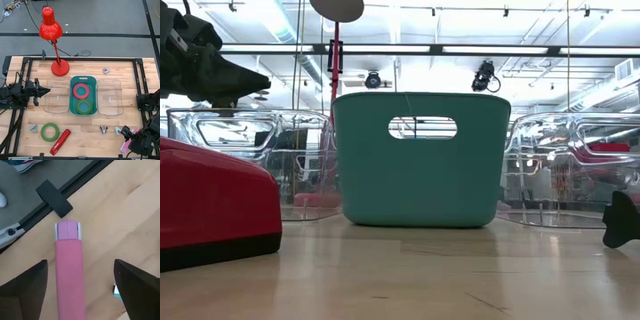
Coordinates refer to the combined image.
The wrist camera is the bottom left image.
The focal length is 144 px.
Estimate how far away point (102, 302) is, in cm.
23.5
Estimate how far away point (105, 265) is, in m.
0.237
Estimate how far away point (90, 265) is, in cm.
23.7
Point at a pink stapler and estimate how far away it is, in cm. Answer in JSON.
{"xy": [69, 270], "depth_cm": 17.8}
